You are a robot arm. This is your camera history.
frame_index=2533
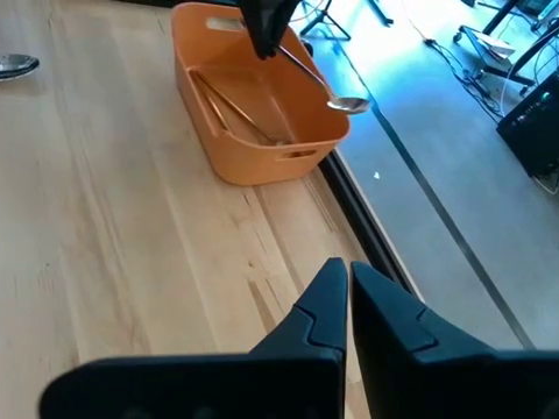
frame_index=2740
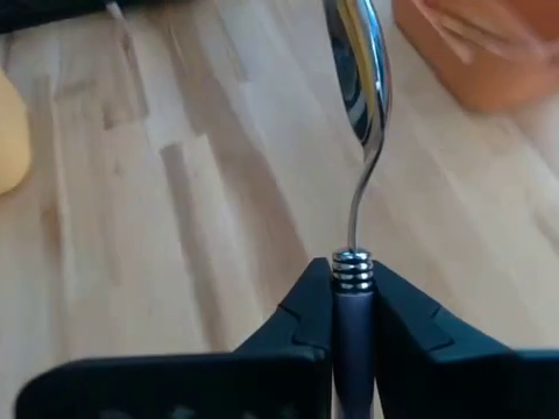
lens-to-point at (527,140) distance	316 mm.
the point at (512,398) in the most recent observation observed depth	36 mm.
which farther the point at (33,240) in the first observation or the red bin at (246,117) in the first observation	The red bin at (246,117) in the first observation.
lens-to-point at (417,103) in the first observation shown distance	2399 mm.
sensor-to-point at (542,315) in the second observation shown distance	248 mm.
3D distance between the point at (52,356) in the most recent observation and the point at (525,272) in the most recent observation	344 mm.
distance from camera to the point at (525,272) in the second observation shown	263 mm.
